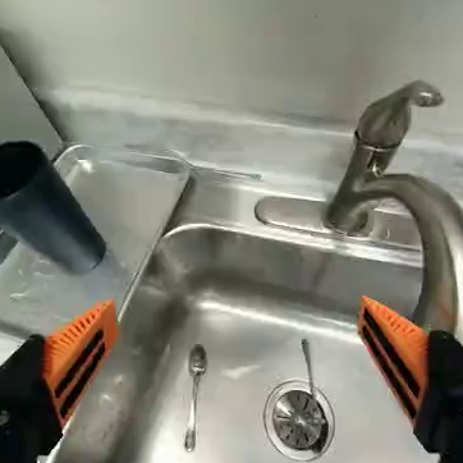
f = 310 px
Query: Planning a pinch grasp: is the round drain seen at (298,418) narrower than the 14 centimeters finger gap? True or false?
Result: true
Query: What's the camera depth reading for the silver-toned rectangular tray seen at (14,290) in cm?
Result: 41.8 centimeters
